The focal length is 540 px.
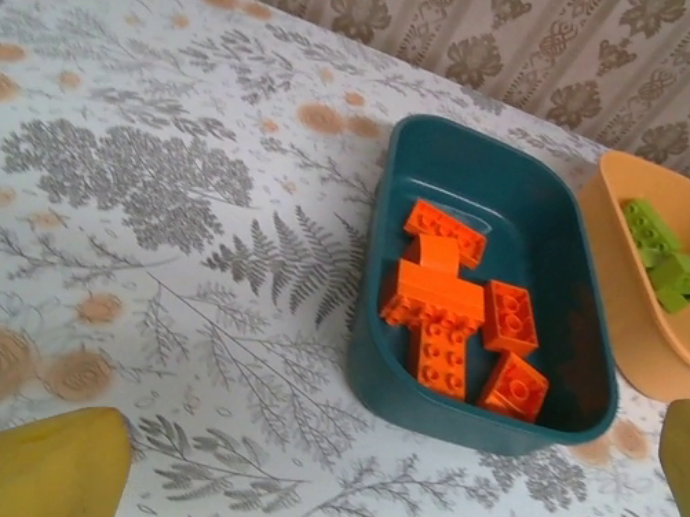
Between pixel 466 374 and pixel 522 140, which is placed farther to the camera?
pixel 522 140

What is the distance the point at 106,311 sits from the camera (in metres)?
0.305

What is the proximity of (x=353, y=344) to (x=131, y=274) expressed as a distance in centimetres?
13.6

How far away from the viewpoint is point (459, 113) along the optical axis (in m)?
0.560

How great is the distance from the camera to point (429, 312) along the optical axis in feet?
1.125

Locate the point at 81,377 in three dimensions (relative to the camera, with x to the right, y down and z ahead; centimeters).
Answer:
(-13.2, 5.9, 28.1)

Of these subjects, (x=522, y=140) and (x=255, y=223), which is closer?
(x=255, y=223)

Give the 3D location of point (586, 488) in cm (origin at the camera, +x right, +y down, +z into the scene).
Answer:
(15.6, 14.9, 34.2)

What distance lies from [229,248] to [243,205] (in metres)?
0.040

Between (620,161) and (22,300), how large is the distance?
0.495 metres

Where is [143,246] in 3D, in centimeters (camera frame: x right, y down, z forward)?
(-12.2, -0.8, 33.6)

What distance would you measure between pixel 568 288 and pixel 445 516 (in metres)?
0.183

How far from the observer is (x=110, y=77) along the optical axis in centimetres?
41.1

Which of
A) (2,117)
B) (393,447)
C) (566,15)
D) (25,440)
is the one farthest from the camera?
(566,15)

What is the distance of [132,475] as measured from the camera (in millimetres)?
263

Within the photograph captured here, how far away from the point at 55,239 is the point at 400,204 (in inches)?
9.55

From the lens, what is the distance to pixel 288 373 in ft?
1.049

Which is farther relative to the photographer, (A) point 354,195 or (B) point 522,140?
(B) point 522,140

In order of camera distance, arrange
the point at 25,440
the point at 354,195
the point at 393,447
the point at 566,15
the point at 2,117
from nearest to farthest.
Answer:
the point at 25,440, the point at 393,447, the point at 2,117, the point at 354,195, the point at 566,15

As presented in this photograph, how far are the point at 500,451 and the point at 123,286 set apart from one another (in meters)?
0.238

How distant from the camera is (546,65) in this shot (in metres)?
0.592

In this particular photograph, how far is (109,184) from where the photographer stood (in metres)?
0.354

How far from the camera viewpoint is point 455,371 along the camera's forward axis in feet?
1.091
